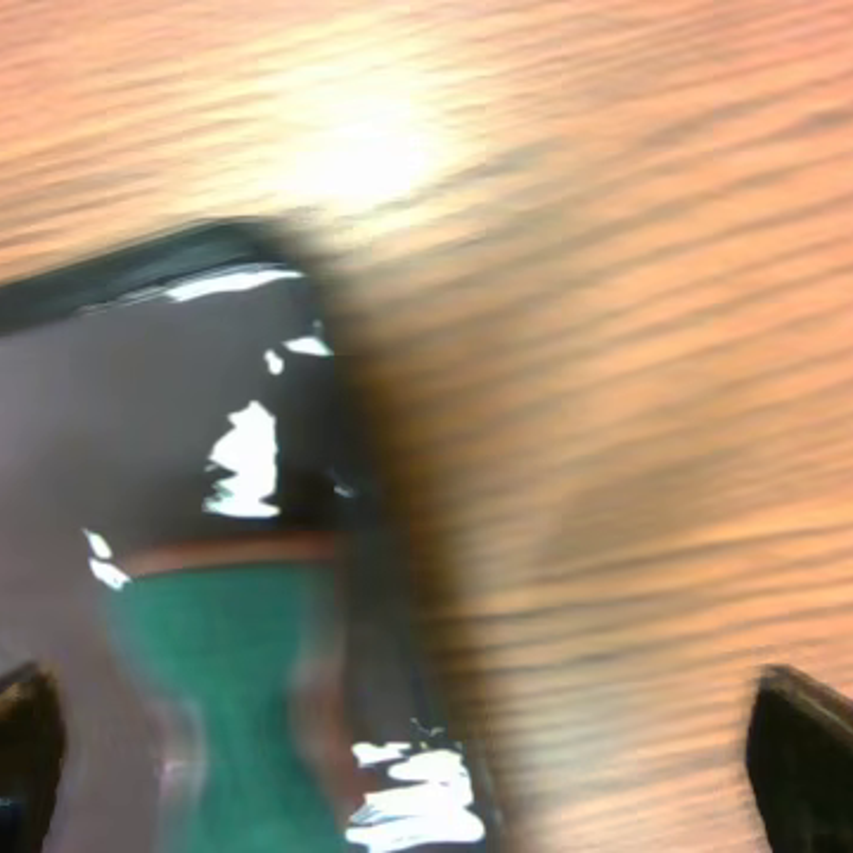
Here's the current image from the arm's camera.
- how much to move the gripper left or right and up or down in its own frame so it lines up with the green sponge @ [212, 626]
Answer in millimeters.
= 57 to the left; 78 down
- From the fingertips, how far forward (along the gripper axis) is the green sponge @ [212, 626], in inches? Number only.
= 4.3
